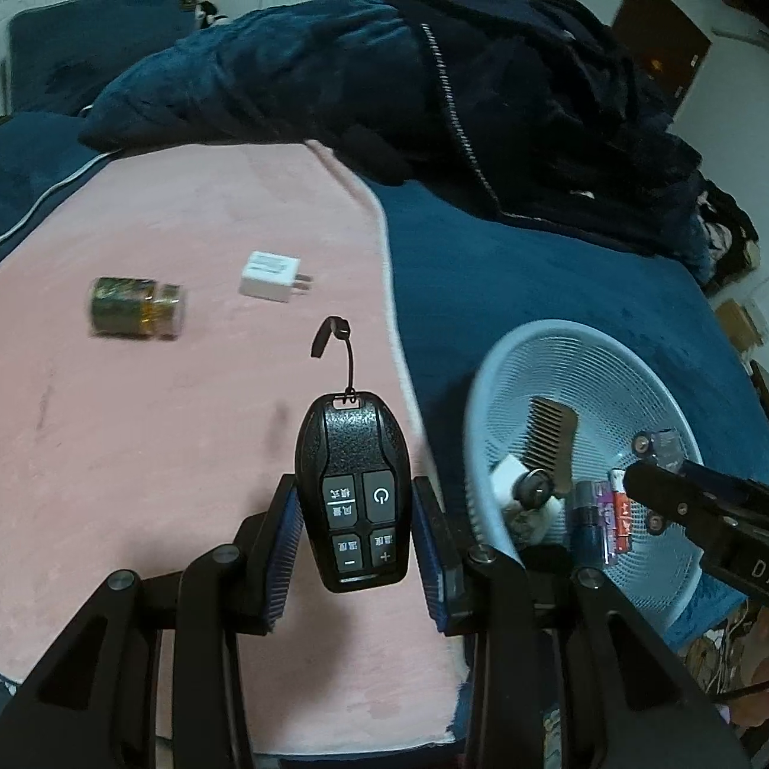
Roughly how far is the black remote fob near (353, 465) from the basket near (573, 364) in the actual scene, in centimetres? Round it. Approximately 27cm.
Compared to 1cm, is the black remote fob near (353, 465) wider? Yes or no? Yes.
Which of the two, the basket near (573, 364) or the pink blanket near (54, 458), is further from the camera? The more distant is the basket.
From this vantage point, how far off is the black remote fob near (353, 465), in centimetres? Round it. Its depth is about 11cm.
